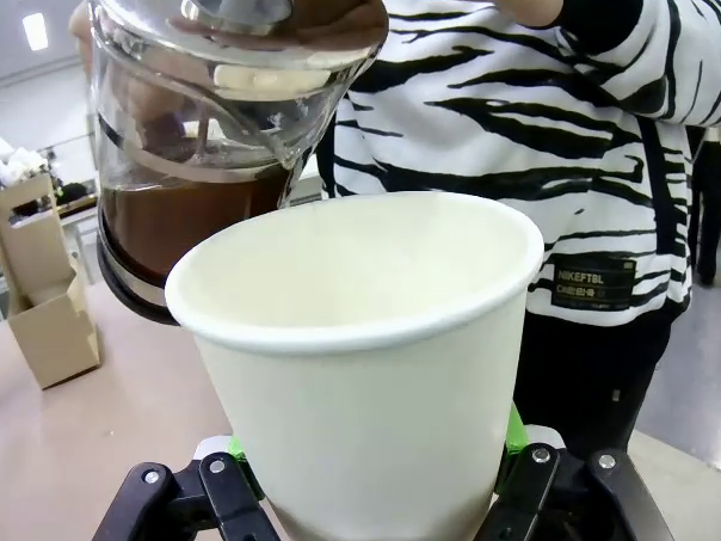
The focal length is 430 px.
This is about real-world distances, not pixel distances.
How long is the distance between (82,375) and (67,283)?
13.4 cm

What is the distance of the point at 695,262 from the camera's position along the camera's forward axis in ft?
7.06

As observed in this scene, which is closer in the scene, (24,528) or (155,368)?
(24,528)

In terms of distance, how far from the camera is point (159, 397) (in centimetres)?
36.3

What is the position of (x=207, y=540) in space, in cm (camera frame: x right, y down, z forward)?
(-9.3, 16.3, 21.6)

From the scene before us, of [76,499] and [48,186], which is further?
[48,186]

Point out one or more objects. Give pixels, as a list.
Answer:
- tall white paper cup (365, 381)
- dark reddish-brown drink (174, 220)

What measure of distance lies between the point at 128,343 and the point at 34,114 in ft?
20.27

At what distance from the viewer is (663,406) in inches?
51.59

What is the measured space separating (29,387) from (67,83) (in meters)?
6.24

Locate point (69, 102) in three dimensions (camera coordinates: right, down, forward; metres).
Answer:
(-4.013, -2.370, 4.752)

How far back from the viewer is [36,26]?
2.75 m

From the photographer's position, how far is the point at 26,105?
4343 mm

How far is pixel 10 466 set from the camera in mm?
269

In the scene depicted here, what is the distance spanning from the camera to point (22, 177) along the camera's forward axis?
1611 millimetres

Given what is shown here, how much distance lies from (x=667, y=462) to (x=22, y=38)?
5.63 meters

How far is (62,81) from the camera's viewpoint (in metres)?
4.59

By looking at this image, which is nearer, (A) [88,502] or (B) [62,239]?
(A) [88,502]
